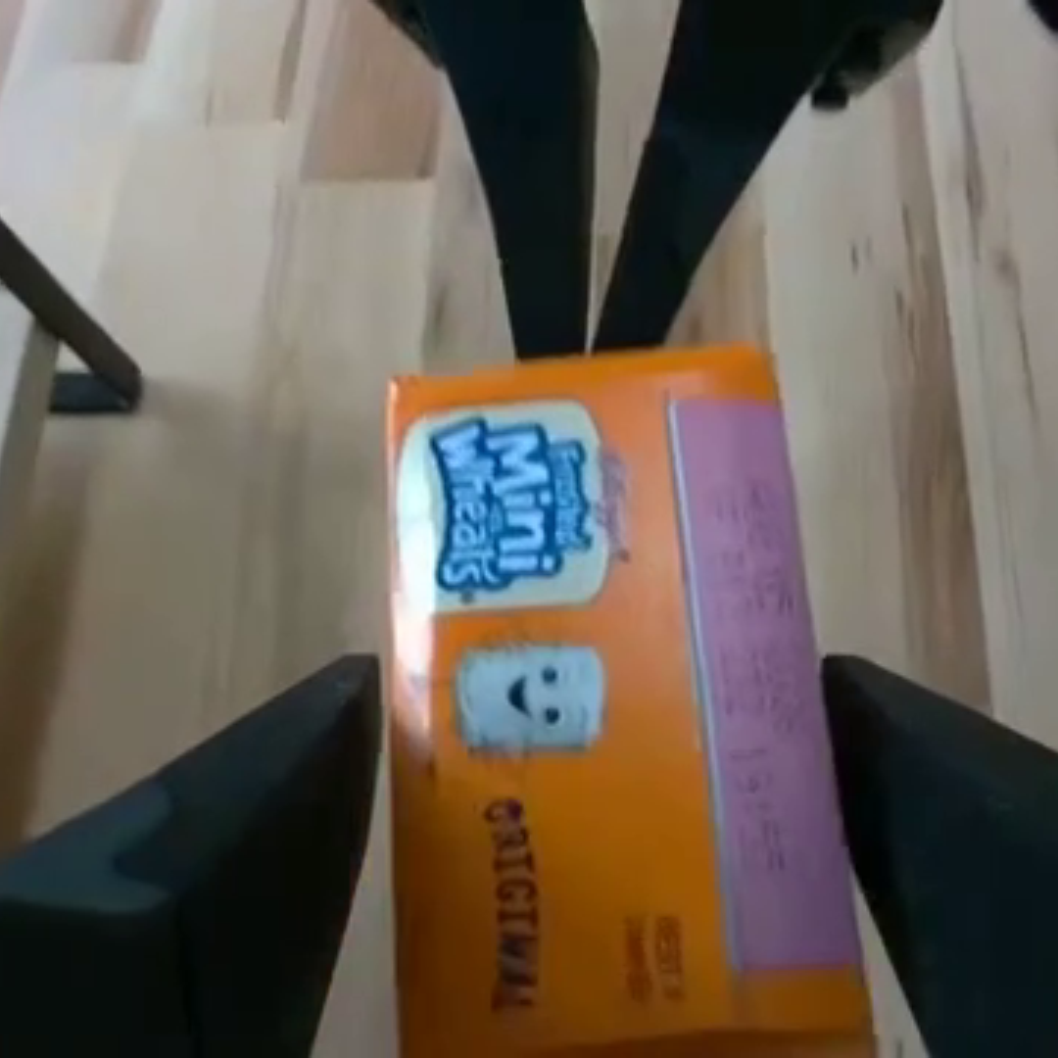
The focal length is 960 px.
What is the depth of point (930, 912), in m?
0.084
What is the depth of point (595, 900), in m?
0.088
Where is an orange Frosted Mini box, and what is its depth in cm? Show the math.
Location: (621, 850)
Edges: (392, 712), (817, 693)
Size in the image = √((817 − 392)² + (712 − 693)²) = 425 px
Physical size ≈ 4.2 cm
Depth = focal length × physical size ÷ size in the image = 960 × 4.2 ÷ 425 = 9.5 cm
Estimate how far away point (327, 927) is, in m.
0.086
